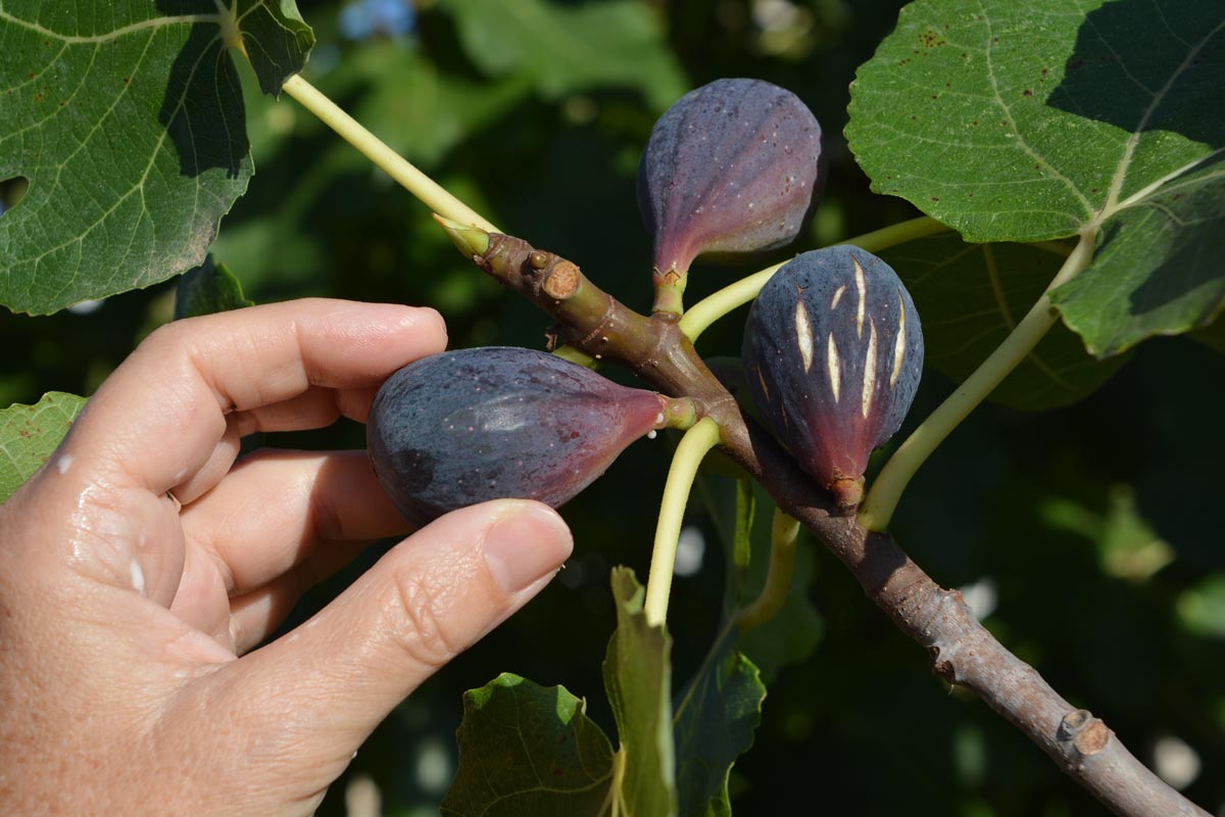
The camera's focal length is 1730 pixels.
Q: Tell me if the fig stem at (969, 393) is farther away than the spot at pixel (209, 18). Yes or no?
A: No.
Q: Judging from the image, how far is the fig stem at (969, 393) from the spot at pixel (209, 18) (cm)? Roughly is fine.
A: They're about 20 centimeters apart.
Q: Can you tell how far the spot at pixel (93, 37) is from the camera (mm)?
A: Its depth is about 412 millimeters.
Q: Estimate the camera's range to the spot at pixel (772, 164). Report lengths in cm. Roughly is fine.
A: Somewhere near 39 centimeters.
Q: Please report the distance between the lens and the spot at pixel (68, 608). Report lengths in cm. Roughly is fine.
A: Somewhere near 36 centimeters.
